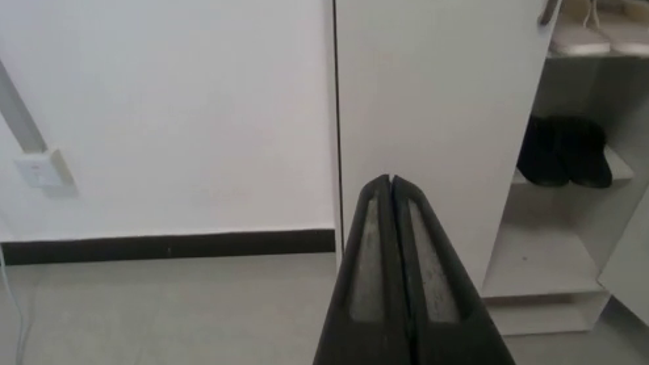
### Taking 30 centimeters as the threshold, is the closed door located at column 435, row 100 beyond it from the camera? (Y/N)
Y

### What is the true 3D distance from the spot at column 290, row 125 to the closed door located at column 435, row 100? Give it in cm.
around 36 centimeters

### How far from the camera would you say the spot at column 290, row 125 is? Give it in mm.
around 793 millimeters

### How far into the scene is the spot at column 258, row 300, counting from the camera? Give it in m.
around 0.88 meters

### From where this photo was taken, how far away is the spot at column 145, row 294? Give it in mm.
around 905 millimeters

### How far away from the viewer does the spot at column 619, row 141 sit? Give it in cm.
around 66 centimeters

